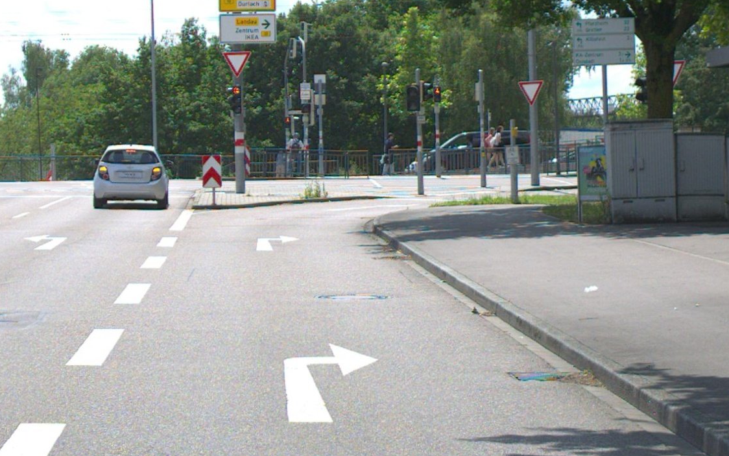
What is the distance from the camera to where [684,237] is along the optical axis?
99.6 feet

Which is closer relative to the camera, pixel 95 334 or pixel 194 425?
pixel 194 425

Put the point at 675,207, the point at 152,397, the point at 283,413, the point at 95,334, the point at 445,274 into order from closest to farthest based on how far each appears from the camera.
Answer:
the point at 283,413
the point at 152,397
the point at 95,334
the point at 445,274
the point at 675,207

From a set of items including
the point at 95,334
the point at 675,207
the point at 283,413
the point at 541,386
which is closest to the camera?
the point at 283,413

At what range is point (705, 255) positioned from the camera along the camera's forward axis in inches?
1018

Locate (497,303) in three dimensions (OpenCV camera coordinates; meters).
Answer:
(1.29, 0.73, 21.58)

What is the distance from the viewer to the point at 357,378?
14.6 meters

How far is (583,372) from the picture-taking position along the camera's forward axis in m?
15.3

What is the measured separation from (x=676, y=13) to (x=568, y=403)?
26.8m

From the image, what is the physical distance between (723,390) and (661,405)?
438 millimetres

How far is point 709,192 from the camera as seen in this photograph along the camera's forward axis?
3511cm

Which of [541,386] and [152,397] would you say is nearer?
[152,397]

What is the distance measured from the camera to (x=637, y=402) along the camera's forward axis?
13.6 m

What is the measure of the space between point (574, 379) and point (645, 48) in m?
21.8

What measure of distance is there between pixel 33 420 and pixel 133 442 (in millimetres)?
1159

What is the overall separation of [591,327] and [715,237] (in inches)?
503

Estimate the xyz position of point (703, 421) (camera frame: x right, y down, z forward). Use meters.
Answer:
(1.77, 1.00, 11.72)

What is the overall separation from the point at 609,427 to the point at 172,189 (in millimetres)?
40378

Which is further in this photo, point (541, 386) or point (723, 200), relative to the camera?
point (723, 200)

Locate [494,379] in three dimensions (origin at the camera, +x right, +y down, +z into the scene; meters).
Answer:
(0.86, 0.99, 14.73)

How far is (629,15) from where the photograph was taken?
4486cm

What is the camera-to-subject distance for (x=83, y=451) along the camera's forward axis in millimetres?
11087

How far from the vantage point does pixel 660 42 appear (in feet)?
130
